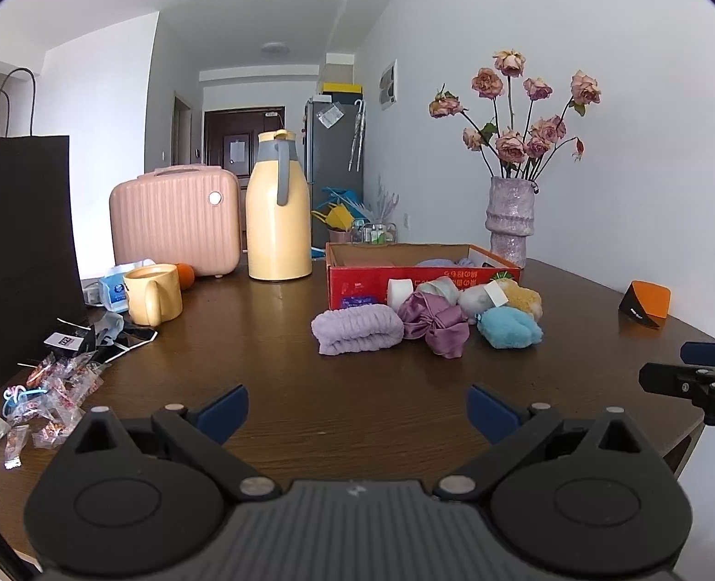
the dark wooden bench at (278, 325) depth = 47 centimetres
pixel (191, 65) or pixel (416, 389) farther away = pixel (191, 65)
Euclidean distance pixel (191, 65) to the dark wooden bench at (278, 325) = 437 centimetres
